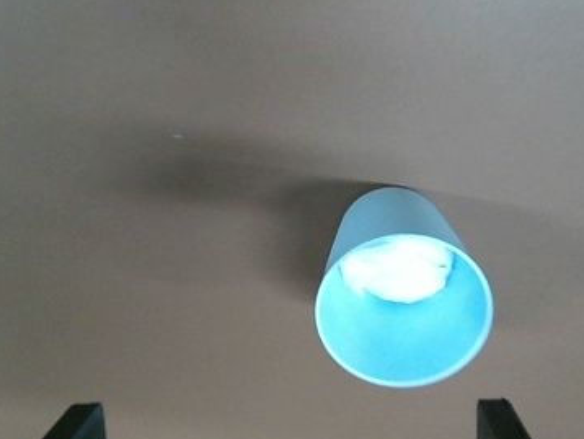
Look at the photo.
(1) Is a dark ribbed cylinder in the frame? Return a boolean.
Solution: false
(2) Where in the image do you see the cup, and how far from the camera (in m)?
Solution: <407, 305>, 0.33 m
